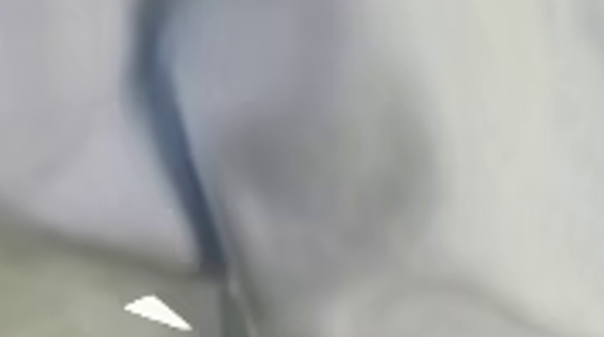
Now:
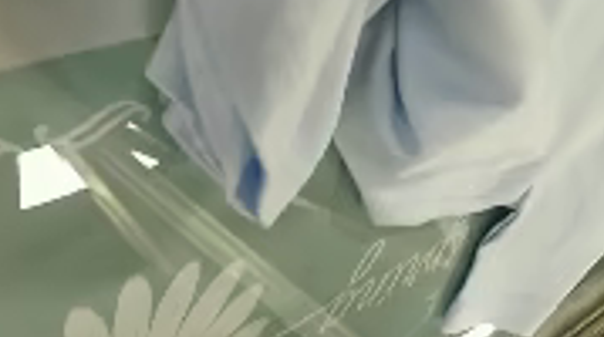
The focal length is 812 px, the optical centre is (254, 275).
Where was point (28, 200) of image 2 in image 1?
out of view
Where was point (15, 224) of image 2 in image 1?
out of view
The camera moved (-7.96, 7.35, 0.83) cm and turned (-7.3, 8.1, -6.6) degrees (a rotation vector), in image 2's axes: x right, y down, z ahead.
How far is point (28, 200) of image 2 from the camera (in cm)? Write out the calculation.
Same point in image 1: out of view, so can't triangulate
Depth: about 20.3 cm
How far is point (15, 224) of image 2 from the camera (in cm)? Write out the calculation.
Same point in image 1: out of view, so can't triangulate
Depth: about 20.3 cm
